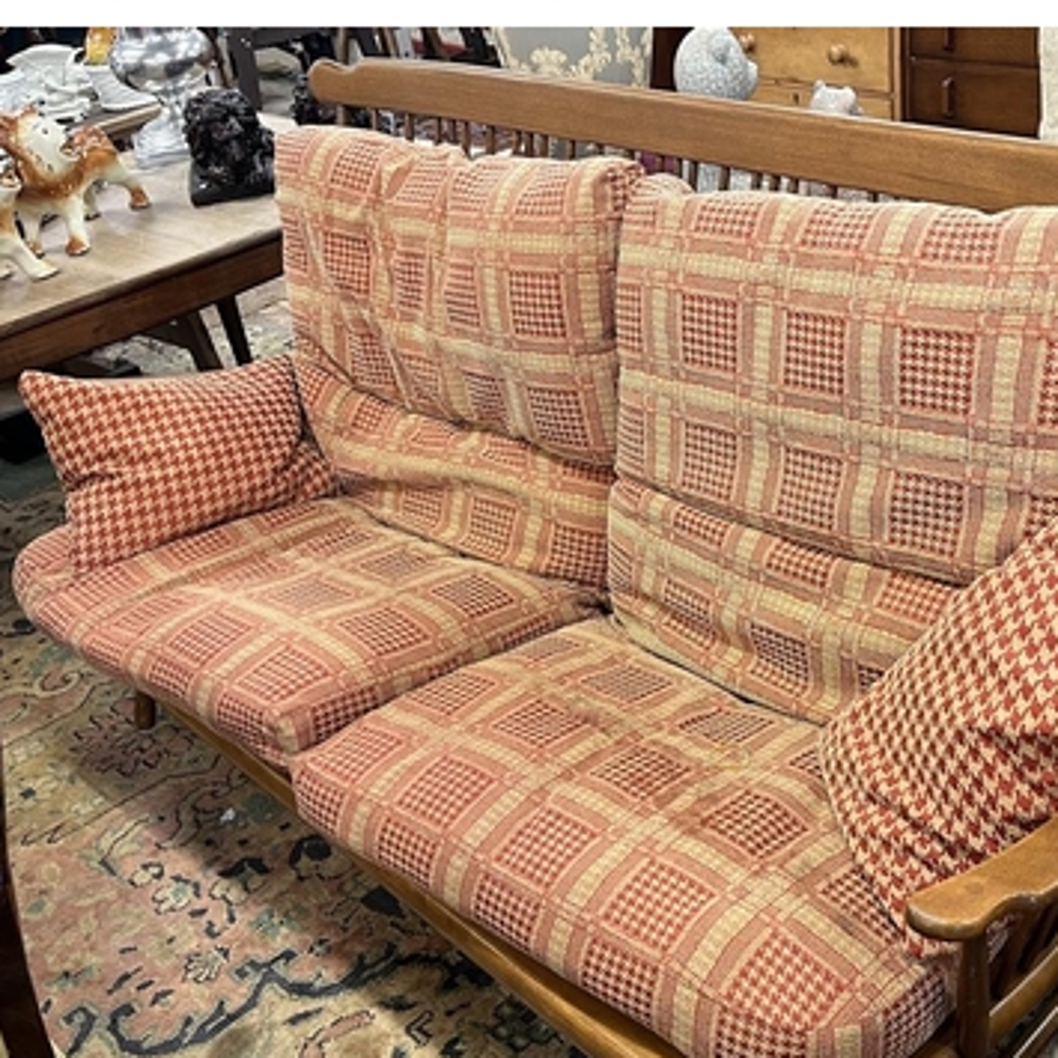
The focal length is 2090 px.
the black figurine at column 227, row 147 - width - 17 centimetres.
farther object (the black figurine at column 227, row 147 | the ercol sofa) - The black figurine.
